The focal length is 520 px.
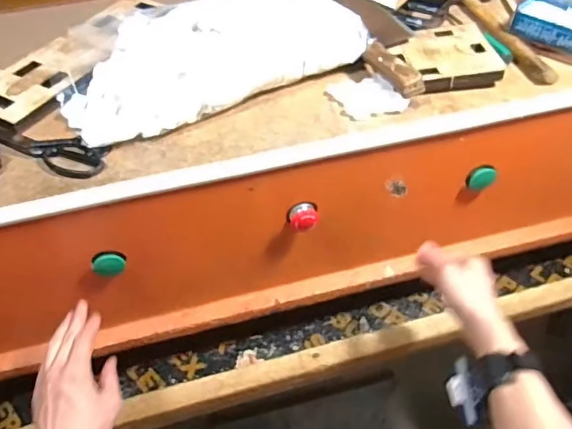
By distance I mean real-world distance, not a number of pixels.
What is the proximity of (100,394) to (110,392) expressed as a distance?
0.062ft

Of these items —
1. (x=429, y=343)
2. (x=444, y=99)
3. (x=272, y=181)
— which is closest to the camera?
(x=272, y=181)

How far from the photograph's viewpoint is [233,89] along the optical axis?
2.188ft

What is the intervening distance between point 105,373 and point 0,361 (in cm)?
22.2

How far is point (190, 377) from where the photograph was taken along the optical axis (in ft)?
2.690

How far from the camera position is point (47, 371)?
22.46 inches

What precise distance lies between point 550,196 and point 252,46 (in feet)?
1.724

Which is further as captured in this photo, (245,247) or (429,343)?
(429,343)

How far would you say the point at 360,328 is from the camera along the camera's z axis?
0.876 m

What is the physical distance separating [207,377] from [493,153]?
529 mm

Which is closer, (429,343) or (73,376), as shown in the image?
(73,376)

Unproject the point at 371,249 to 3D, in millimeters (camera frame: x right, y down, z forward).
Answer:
(123, 50, 764)

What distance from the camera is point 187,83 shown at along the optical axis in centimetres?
64.3

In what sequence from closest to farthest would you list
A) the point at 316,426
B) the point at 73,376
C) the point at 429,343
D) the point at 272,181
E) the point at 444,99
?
1. the point at 73,376
2. the point at 272,181
3. the point at 444,99
4. the point at 429,343
5. the point at 316,426

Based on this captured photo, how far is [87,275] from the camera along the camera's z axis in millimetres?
663

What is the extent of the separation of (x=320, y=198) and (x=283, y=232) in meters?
0.070

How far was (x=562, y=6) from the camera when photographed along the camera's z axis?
0.791 metres

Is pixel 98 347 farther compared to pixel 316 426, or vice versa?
pixel 316 426

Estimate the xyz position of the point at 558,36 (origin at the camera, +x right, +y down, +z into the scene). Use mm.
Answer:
(381, -250, 735)

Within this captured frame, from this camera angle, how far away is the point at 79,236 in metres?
0.632

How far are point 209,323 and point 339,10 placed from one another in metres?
0.489

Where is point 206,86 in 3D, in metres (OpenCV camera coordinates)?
(-0.103, -0.165, 0.651)

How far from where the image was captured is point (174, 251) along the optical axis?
0.675m
